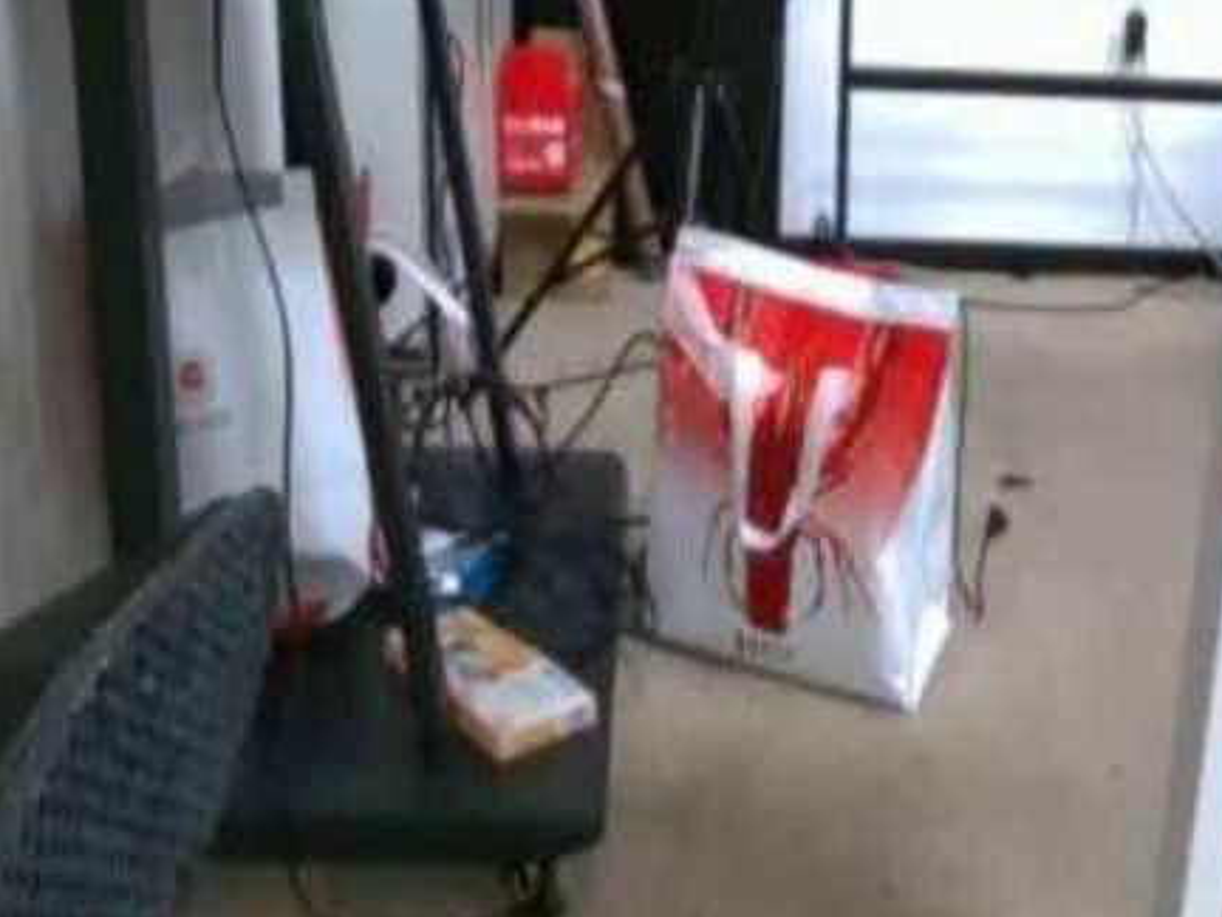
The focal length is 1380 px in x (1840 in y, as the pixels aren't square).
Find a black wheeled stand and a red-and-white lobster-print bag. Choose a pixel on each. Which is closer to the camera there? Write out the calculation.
Black wheeled stand: pixel (420, 754), depth ~ 104.8 cm
Red-and-white lobster-print bag: pixel (807, 457), depth ~ 128.2 cm
Depths: 104.8 < 128.2
Answer: black wheeled stand
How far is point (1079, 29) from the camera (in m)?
2.822
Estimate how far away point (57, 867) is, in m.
0.079
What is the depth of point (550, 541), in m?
1.383
